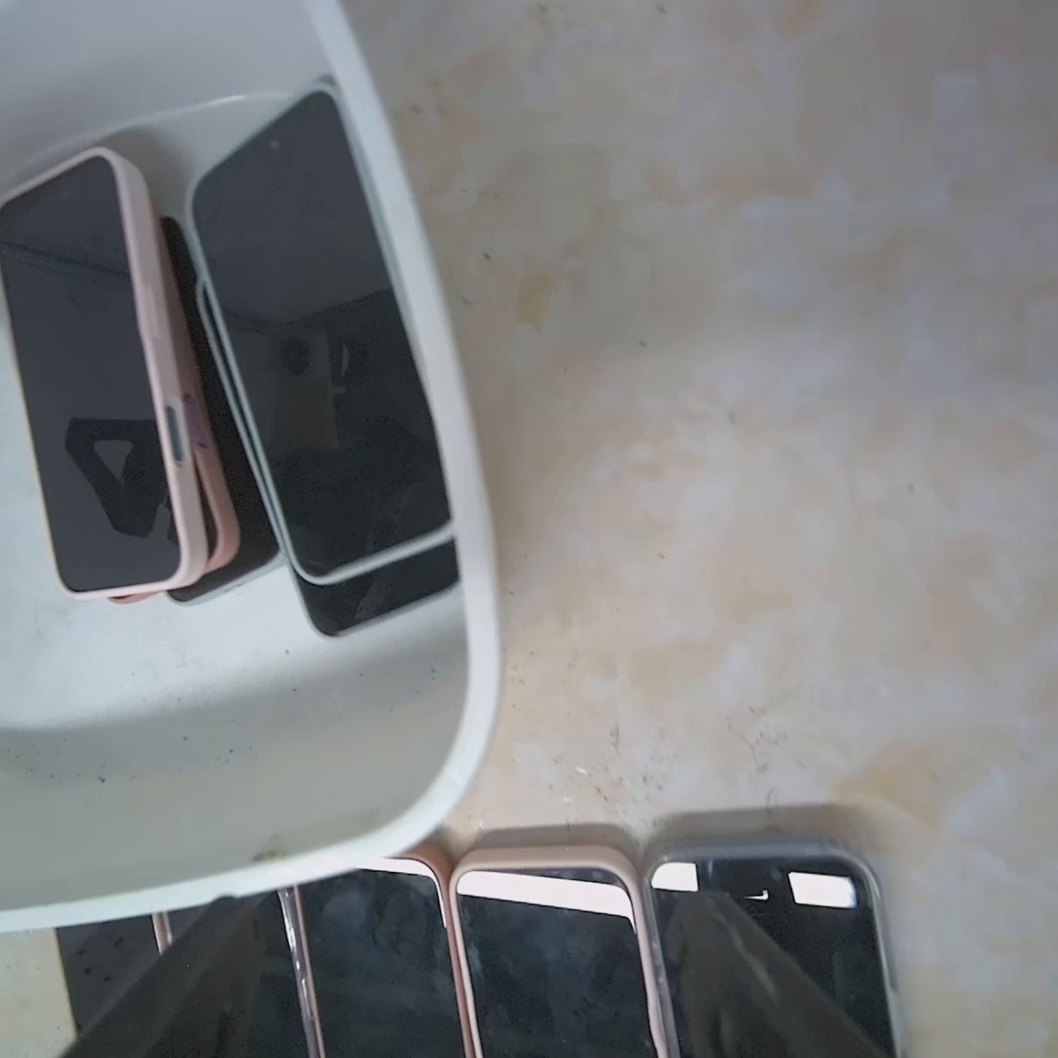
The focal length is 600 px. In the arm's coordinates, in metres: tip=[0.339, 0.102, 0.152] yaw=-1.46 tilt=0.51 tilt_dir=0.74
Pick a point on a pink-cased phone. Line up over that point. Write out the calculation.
Pink-cased phone: pixel (175, 385)
Spot straight below the gripper: (587, 679)
Error right in the image ≈ -0.145 m
Error up in the image ≈ 0.101 m
Image right, in the arm's axes = (cos(yaw), sin(yaw)) = (cos(-1.46), sin(-1.46)) = (0.111, -0.994)
Image up, in the arm's axes = (-sin(yaw), cos(yaw)) = (0.994, 0.111)
Move = error right * image right + error up * image up = -0.145 * (0.111, -0.994) + 0.101 * (0.994, 0.111) = (0.084, 0.155) m
Target = tip + move = (0.339, 0.102) + (0.084, 0.155) = (0.423, 0.257) m
Length of the move = sqrt(0.084^2 + 0.155^2) = 0.176 m
Lined up already (within 0.02 m)? 0.176 >= 0.02, so no
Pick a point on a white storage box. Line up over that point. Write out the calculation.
White storage box: pixel (21, 758)
Spot straight below the gripper: (587, 679)
Error right in the image ≈ -0.292 m
Error up in the image ≈ -0.063 m
Image right, in the arm's axes = (cos(yaw), sin(yaw)) = (cos(-1.46), sin(-1.46)) = (0.111, -0.994)
Image up, in the arm's axes = (-sin(yaw), cos(yaw)) = (0.994, 0.111)
Move = error right * image right + error up * image up = -0.292 * (0.111, -0.994) + (-0.063) * (0.994, 0.111) = (-0.095, 0.283) m
Target = tip + move = (0.339, 0.102) + (-0.095, 0.283) = (0.244, 0.385) m
Length of the move = sqrt((-0.095)^2 + 0.283^2) = 0.299 m
Lined up already (within 0.02 m)? 0.299 >= 0.02, so no
